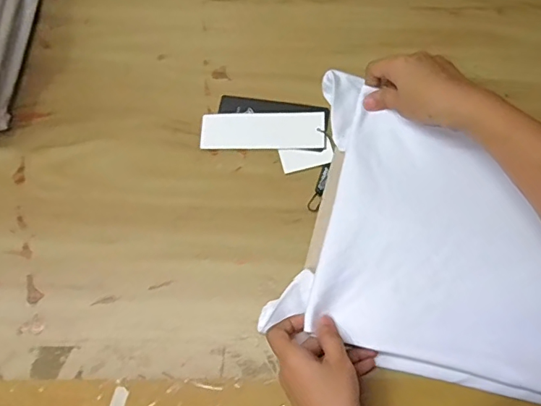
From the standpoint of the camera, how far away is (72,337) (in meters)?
0.44

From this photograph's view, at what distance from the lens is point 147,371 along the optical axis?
41.7cm

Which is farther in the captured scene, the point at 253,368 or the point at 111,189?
the point at 111,189

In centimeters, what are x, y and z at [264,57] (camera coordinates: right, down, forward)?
(-0.4, -15.0, 52.1)

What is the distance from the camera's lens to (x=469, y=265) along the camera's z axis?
0.40 m

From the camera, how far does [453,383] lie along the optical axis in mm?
377

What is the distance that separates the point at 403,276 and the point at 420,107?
14.7cm

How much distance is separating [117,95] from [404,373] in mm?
388

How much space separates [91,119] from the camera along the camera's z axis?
1.687ft

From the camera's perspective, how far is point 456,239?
0.41 meters

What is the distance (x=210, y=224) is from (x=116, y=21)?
0.25 metres

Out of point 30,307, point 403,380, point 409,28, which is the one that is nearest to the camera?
point 403,380

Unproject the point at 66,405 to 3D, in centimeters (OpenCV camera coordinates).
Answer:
(-16.9, 17.0, 41.2)

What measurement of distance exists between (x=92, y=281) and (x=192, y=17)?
0.957 ft

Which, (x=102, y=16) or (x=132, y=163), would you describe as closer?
(x=132, y=163)

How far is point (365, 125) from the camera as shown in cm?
46.1

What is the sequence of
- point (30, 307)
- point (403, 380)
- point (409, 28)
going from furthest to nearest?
1. point (409, 28)
2. point (30, 307)
3. point (403, 380)

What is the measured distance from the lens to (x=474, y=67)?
1.627ft

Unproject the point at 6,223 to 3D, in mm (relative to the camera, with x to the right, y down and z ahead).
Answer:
(-242, 22, 481)

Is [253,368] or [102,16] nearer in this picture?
[253,368]

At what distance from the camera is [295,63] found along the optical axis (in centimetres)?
51.3

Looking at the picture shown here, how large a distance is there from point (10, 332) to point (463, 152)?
1.422 feet

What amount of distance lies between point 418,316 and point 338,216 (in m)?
0.11
